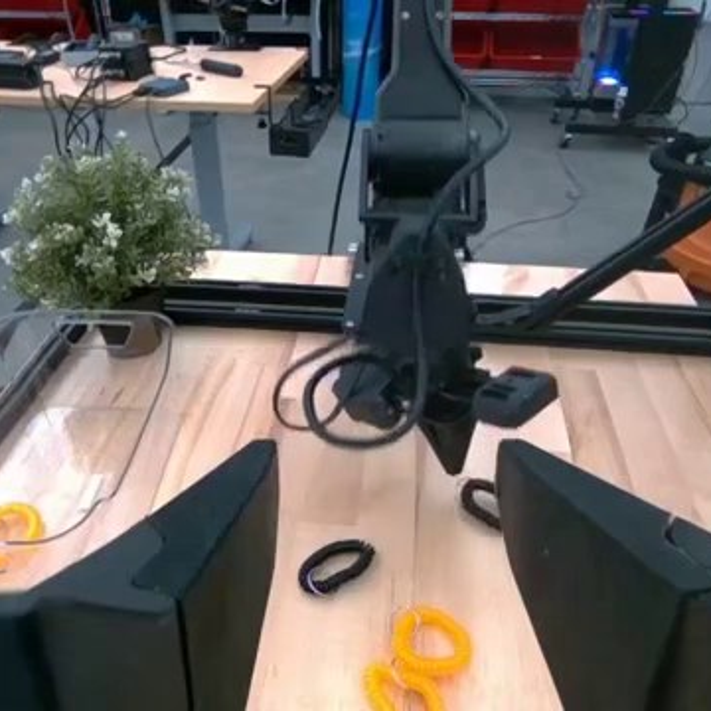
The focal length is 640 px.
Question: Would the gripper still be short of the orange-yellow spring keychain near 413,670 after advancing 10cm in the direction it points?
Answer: yes

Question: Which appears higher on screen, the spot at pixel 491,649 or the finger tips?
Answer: In the picture, the finger tips appear higher than the spot at pixel 491,649.

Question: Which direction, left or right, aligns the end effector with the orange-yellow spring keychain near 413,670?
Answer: Right, judging by the image.

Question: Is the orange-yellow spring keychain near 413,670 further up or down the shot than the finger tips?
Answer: The orange-yellow spring keychain near 413,670 is further down in the shot.

